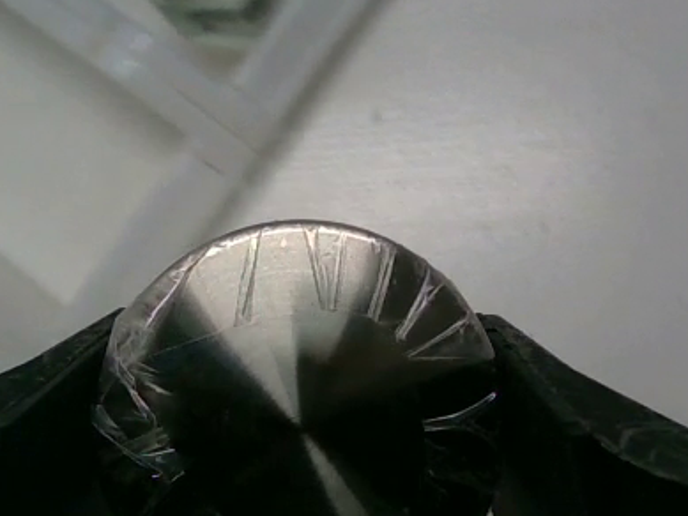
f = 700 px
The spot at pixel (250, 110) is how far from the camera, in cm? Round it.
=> 29cm
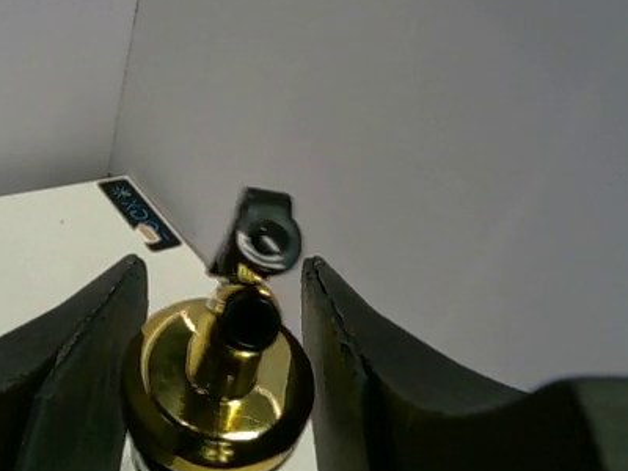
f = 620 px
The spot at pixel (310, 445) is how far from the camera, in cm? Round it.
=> 44cm
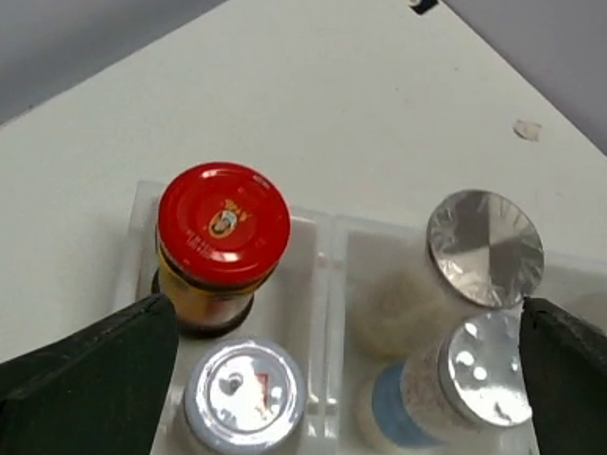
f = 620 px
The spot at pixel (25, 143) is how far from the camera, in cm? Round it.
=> 45cm
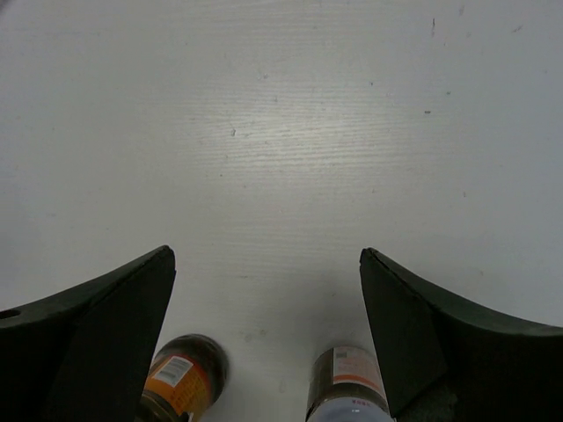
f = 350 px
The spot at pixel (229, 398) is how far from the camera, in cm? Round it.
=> 31cm
